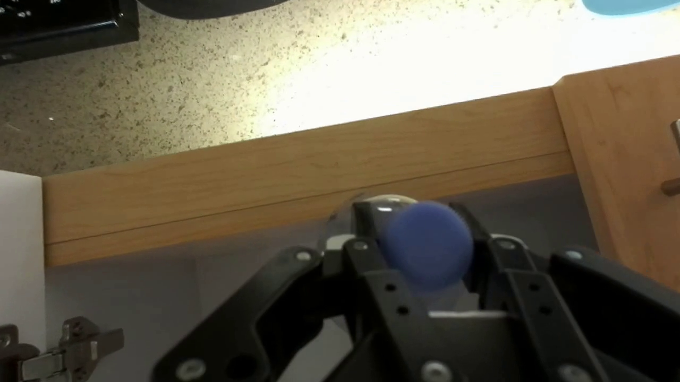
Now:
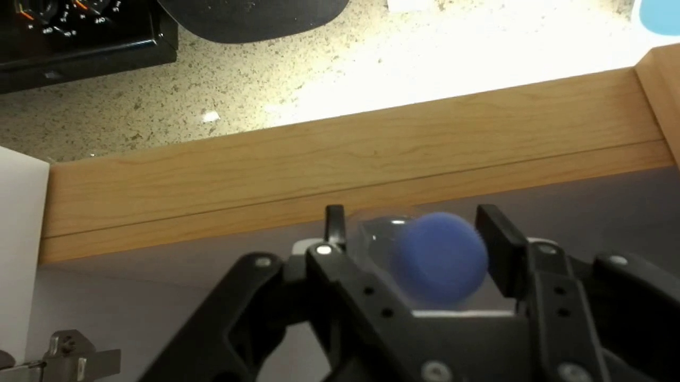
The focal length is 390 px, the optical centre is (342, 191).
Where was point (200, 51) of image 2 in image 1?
[161, 25]
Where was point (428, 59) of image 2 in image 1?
[390, 35]
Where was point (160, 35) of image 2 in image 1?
[120, 15]
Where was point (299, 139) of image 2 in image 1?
[270, 151]
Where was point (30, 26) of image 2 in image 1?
out of view
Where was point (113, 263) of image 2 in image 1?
[111, 261]
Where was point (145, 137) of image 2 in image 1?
[113, 116]
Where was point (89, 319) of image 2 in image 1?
[92, 306]
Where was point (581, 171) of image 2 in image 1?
[503, 178]
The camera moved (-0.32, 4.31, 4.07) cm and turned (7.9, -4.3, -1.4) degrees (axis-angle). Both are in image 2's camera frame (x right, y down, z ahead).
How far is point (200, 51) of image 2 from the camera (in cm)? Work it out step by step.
Same point in image 1: (161, 25)
Lens distortion: small
Without the rotation = (161, 25) rotated by (-7.9, 4.3, 1.4) degrees = (206, 86)
Shift in y = 86 − 51 = 35 px
Pixels from centre = 86 − 191 = -105 px
Depth = (focal length × move down − pixels from centre × move ahead) ÷ shift = (390 × 4.31 − (-105) × 4.07) ÷ 35 = (1680.9 − (-427.35)) ÷ 35 = 2108.25 ÷ 35 = 60.2 cm
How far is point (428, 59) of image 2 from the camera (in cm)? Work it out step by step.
Same point in image 1: (390, 35)
Lens distortion: small
Without the rotation = (390, 35) rotated by (-7.9, 4.3, 1.4) degrees = (420, 95)
Shift in y = 95 − 59 = 36 px
Pixels from centre = 95 − 191 = -96 px
Depth = (focal length × move down − pixels from centre × move ahead) ÷ shift = (390 × 4.31 − (-96) × 4.07) ÷ 36 = (1680.9 − (-390.72)) ÷ 36 = 2071.62 ÷ 36 = 57.5 cm
